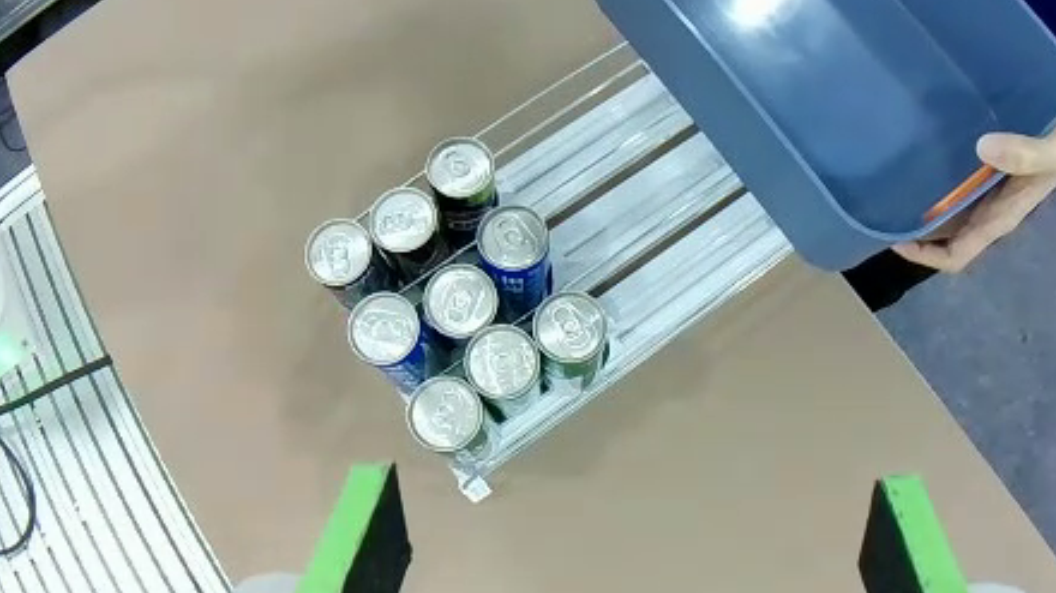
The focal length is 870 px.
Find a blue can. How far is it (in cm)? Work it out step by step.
Pixel: (512, 231)
Endpoints: (484, 266), (549, 261)
Span in pixels = √((549 − 484)² + (266 − 261)²) = 65 px
Actual span ≈ 4.6 cm
Distance = focal length × actual span ÷ span in pixels = 870 × 4.6 ÷ 65 = 61.6 cm
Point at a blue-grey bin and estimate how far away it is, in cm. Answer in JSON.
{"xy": [822, 20], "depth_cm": 58.0}
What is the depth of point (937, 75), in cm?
56.4
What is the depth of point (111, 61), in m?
0.81
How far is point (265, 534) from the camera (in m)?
0.67
